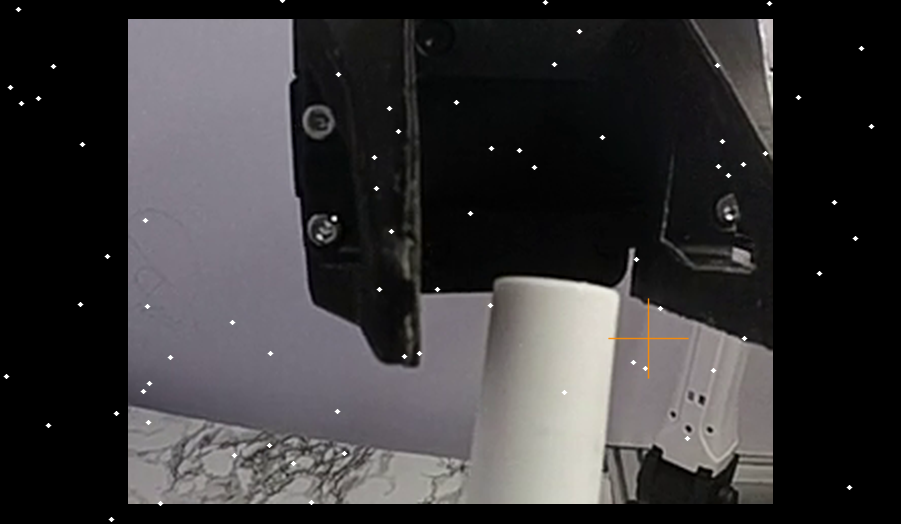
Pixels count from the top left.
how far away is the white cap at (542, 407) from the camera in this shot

2.9 inches

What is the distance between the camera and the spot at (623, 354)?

30.8 inches

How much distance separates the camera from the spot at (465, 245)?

5.6 inches

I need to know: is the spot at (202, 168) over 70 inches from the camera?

no

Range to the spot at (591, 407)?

3.0 inches

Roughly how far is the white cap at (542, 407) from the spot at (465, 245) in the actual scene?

2.8 inches

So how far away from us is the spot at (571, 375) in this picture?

2.9 inches

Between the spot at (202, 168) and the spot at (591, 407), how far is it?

30.1 inches

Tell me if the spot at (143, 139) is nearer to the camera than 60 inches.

yes

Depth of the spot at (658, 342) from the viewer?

30.4 inches

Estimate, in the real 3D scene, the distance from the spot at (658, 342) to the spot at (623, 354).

1.7 inches

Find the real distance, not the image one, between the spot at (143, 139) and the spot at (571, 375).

31.5 inches

